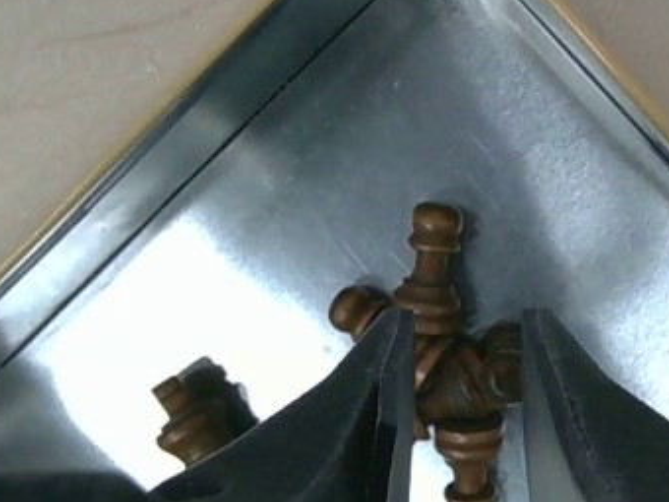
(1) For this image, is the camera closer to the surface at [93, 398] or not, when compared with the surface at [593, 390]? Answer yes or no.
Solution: No.
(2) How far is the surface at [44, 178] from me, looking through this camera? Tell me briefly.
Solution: 0.218 meters from the camera.
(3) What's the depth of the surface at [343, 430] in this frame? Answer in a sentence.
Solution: It's about 0.091 meters away.
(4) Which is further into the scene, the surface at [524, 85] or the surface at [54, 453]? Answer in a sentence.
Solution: The surface at [54, 453] is the more distant one.
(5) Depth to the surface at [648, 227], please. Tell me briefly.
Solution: About 0.180 meters from the camera.
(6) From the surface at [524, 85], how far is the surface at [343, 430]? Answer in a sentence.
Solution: I get 0.116 meters.
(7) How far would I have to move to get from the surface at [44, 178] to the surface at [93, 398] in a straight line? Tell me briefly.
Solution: 0.054 meters or so.
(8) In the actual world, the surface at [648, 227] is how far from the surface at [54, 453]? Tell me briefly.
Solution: Looks like 0.152 meters.
